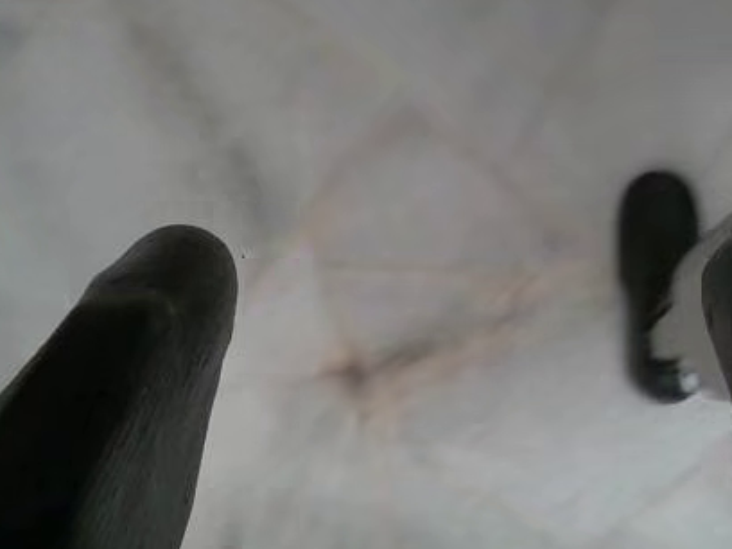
What's the depth of point x=164, y=505 in this frame (mm)? Answer: 78
Camera distance of point x=444, y=174 (mm)? Answer: 603
Quick one: depth of point x=356, y=476 (mm)? Answer: 644
What distance separates point x=512, y=413 from the camera (mm)? Answer: 617
How far does the camera sit from point x=578, y=18 (mm)? Answer: 568
Please report the distance between the lens and point x=392, y=481. I need it in mm. Answer: 640
Point x=356, y=476 from point x=578, y=18, distance (mm)? Answer: 427
